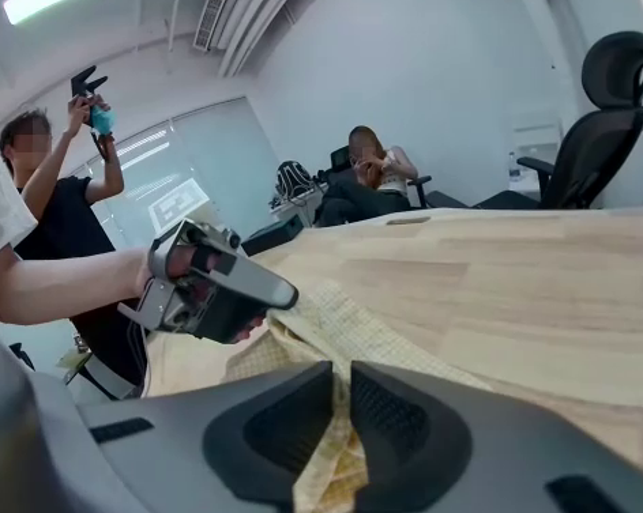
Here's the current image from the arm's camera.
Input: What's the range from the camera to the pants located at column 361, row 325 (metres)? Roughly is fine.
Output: 0.22 m.
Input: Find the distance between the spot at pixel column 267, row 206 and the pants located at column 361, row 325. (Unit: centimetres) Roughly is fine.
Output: 271 cm.
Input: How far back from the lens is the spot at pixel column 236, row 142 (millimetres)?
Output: 2416 mm.
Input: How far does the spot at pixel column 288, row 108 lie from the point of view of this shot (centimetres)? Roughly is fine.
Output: 219 cm.
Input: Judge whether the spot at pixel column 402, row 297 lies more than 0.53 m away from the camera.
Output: No.
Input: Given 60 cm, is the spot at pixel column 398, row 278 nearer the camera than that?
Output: Yes.
